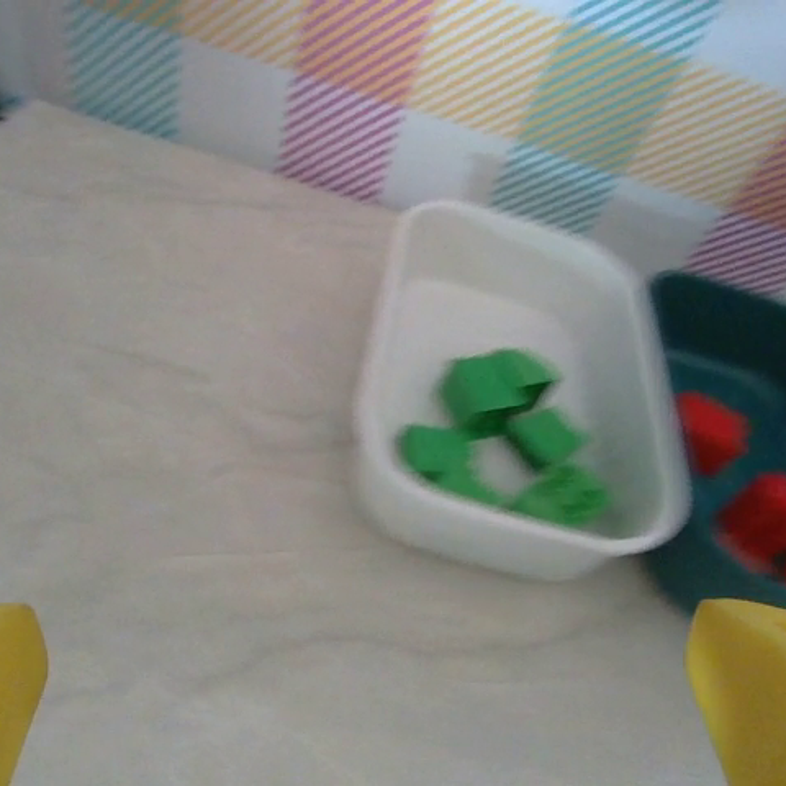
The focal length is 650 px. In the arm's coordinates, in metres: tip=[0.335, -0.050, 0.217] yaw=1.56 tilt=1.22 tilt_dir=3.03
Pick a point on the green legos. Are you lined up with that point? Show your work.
Green legos: at (483, 393)
Going straight down, the gripper lands: below the image
Offset right in the image ≈ 0.115 m
Offset up in the image ≈ 0.214 m
Image right, in the arm's axes = (cos(yaw), sin(yaw)) = (cos(1.56), sin(1.56)) = (0.011, 1.000)
Image up, in the arm's axes = (-sin(yaw), cos(yaw)) = (-1.000, 0.011)
Move = offset right * image right + offset up * image up = 0.115 * (0.011, 1.000) + 0.214 * (-1.000, 0.011) = (-0.213, 0.117) m
Target = tip + move = (0.335, -0.050) + (-0.213, 0.117) = (0.122, 0.067) m
Length of the move = sqrt((-0.213)^2 + 0.117^2) = 0.243 m
Lined up (within 0.02 m)? 0.243 >= 0.02, so no
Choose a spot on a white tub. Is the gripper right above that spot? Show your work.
White tub: at (500, 549)
Going straight down, the gripper lands: below the image
Offset right in the image ≈ 0.109 m
Offset up in the image ≈ 0.116 m
Image right, in the arm's axes = (cos(yaw), sin(yaw)) = (cos(1.56), sin(1.56)) = (0.011, 1.000)
Image up, in the arm's axes = (-sin(yaw), cos(yaw)) = (-1.000, 0.011)
Move = offset right * image right + offset up * image up = 0.109 * (0.011, 1.000) + 0.116 * (-1.000, 0.011) = (-0.115, 0.110) m
Target = tip + move = (0.335, -0.050) + (-0.115, 0.110) = (0.220, 0.060) m
Length of the move = sqrt((-0.115)^2 + 0.110^2) = 0.159 m
Lined up (within 0.02 m)? 0.159 >= 0.02, so no
